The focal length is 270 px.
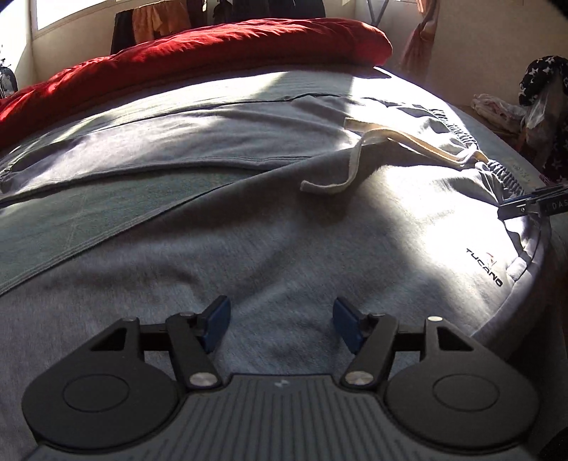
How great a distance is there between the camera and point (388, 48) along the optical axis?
0.765m

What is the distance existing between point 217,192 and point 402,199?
0.171 m

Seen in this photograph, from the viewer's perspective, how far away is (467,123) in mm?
488

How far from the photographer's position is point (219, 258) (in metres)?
0.187

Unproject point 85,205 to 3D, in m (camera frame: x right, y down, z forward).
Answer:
(-0.213, -0.038, 0.229)

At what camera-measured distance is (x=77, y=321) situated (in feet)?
0.464

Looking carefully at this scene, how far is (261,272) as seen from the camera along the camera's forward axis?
0.180 m

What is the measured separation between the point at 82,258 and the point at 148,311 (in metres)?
0.092

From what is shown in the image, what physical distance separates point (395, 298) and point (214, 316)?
120 mm

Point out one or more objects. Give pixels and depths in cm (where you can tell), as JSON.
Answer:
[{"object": "TUCANO logo", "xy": [484, 267], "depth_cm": 18.6}, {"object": "red duvet", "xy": [220, 46], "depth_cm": 58.3}, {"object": "window", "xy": [54, 9]}]

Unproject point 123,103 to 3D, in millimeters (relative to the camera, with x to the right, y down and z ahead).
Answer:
(-380, -332, 496)

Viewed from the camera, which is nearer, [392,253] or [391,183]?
[392,253]

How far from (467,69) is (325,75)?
1384 millimetres

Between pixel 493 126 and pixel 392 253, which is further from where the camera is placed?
pixel 493 126

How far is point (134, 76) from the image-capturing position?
535 mm

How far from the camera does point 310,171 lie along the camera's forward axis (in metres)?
0.238

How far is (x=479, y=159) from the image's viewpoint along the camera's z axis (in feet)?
1.004

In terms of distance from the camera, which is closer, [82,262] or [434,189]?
[82,262]
